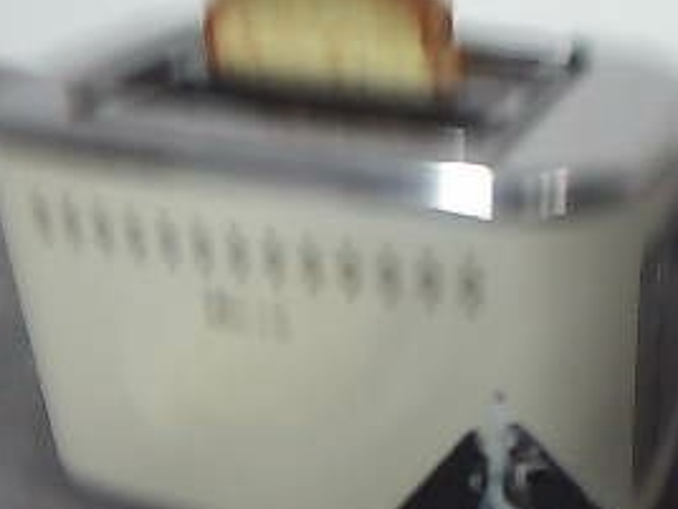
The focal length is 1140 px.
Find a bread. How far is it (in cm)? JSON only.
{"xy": [322, 26], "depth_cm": 39.3}
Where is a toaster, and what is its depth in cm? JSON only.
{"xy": [284, 292], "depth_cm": 36.5}
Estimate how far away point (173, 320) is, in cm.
39.0
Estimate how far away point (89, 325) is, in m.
0.408
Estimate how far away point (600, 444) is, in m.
0.377
